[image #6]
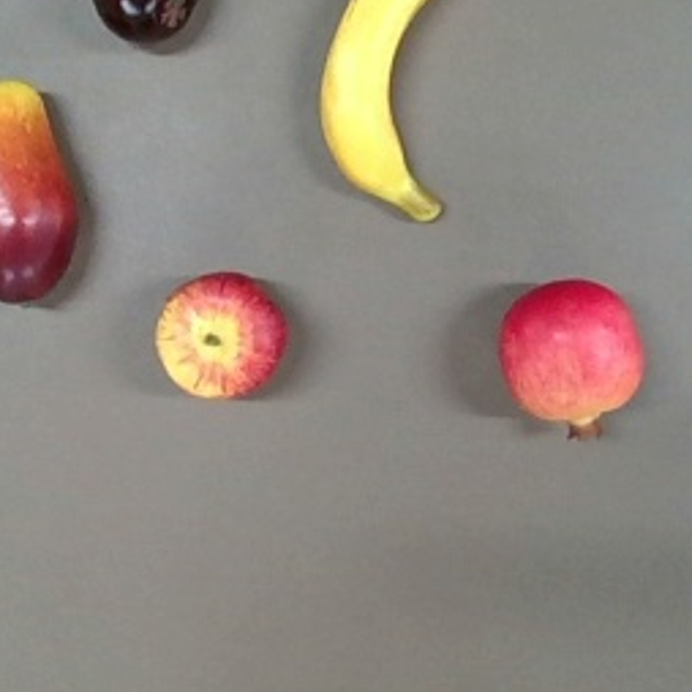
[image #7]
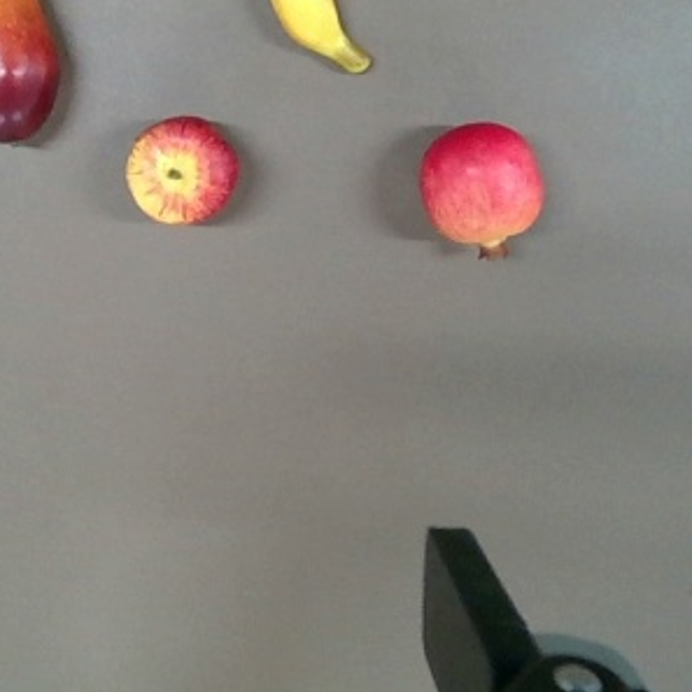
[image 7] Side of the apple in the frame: left.
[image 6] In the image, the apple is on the left.
